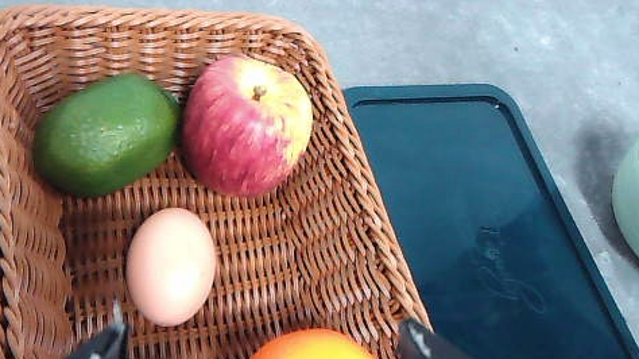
If the image is read out row by row starting from the top, is the red apple @ (246,126) reached before the pale egg @ (171,266)?
Answer: yes
If a loop walks image rows from top to bottom, which of the pale egg @ (171,266) or the green avocado @ (105,134) does it hit first?
Answer: the green avocado
A person facing the same way as the camera: which side of the red apple @ (246,126) is the green avocado @ (105,134) on for them, left or right?
Answer: left
